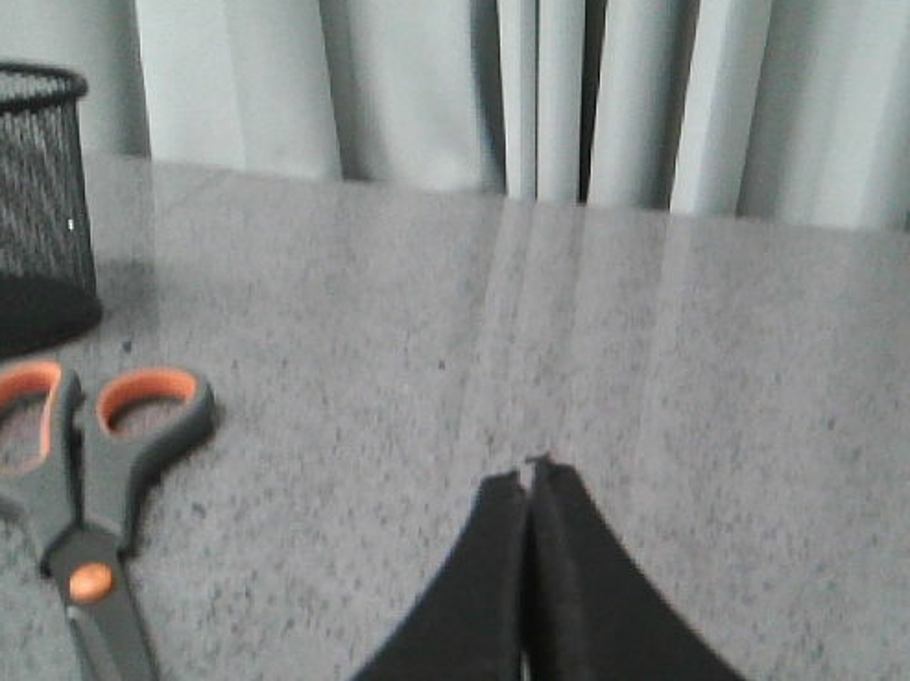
> How far in front of the tool tip does the scissors sit along the gripper's pointing direction, ignoring sideways offset? A rough figure will do.
The remaining forward travel before the fingers are even with the scissors is 13 centimeters.
> Is the scissors to your left, gripper-wise? Return a boolean.
true
